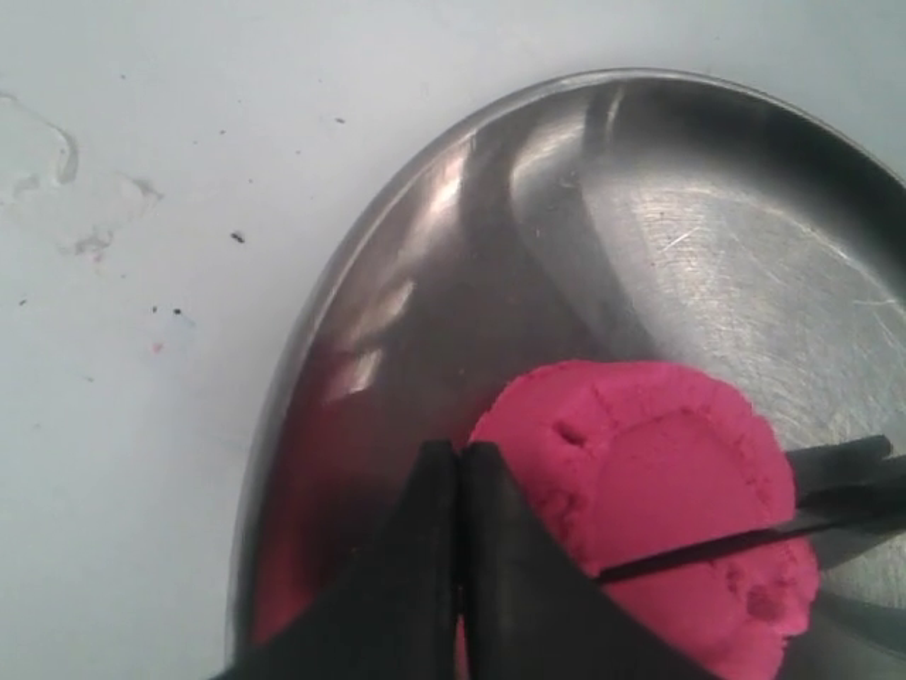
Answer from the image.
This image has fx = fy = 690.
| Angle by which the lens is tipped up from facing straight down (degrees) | 29° |
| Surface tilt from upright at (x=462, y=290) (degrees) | 78° |
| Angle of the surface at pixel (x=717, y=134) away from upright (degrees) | 63° |
